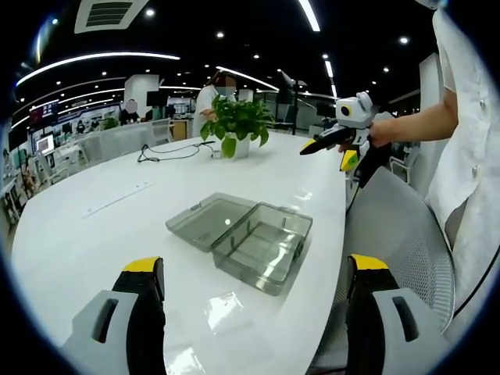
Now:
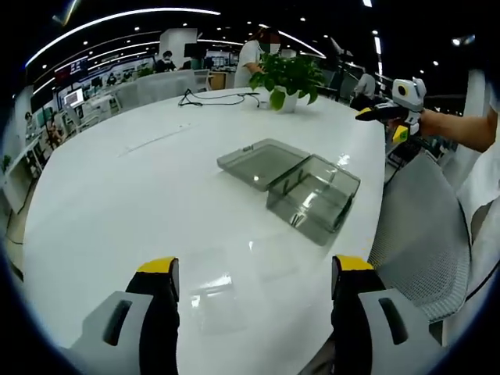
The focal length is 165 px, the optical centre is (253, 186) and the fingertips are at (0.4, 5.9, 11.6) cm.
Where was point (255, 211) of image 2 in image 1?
[205, 272]
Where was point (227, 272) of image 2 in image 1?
[187, 340]
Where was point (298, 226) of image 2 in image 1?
[249, 280]
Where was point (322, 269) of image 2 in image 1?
[279, 320]
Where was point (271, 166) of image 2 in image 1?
[219, 222]
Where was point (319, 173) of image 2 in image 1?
[269, 219]
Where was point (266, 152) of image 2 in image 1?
[214, 208]
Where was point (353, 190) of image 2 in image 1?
[305, 231]
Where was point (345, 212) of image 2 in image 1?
[298, 256]
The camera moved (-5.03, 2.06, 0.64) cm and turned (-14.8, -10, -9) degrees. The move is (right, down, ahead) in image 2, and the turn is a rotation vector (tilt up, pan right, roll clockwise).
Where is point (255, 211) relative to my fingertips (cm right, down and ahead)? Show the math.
In image 1: (205, 272)
Lens distortion: too large to triangulate
Depth by eye ≈ 25.3 cm
Right of the camera = (x − centre x) × depth ÷ focal length = (255 − 253) × 25.3 ÷ 165 = 0.3 cm
Down from the camera = (y − centre y) × depth ÷ focal length = (211 − 186) × 25.3 ÷ 165 = 3.8 cm
Offset = (right, down, depth) − fingertips = (0.3, 3.8, 25.3) − (0.4, 5.9, 11.6) = (-0.1, -2.1, 13.7) cm
Between the fingers? no
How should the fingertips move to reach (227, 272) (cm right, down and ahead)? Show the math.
In image 1: (187, 340)
Lens distortion: too large to triangulate
Depth by eye ≈ 17.6 cm
Right of the camera ≈ -3.1 cm
Down from the camera ≈ 10.2 cm
Offset = (right, down, depth) − fingertips = (-3.1, 10.2, 17.6) − (0.4, 5.9, 11.6) = (-3.5, 4.3, 6.0) cm
Between the fingers? no
